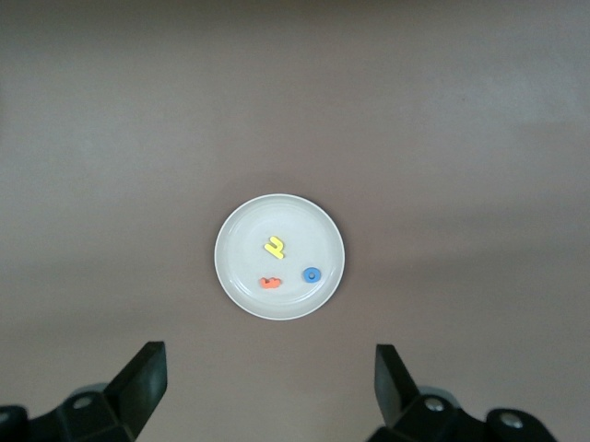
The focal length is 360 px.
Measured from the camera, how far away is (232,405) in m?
0.609

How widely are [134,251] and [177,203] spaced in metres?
0.108

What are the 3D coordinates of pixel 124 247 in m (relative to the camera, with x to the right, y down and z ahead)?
(-0.276, 0.040, 0.568)

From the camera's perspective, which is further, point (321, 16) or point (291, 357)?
point (291, 357)

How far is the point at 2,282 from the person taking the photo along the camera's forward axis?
57.9cm

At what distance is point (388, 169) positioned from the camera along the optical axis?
543mm

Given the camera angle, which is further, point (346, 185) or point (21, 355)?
point (21, 355)

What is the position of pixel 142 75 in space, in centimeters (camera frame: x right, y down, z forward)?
(-22.9, -21.9, 52.4)

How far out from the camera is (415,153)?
53.8cm

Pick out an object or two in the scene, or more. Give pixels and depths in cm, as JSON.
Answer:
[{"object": "beige plate", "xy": [237, 281], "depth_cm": 56.7}]

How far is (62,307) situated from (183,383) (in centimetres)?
23.8

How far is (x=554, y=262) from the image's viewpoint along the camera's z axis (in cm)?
56.2

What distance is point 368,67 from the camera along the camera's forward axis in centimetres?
51.9

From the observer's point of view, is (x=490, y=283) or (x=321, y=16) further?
(x=490, y=283)

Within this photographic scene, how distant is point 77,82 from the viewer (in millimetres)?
527

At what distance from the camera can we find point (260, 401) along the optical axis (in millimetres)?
607

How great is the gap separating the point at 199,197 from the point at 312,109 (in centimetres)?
21.8

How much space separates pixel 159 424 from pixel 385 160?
0.588 meters
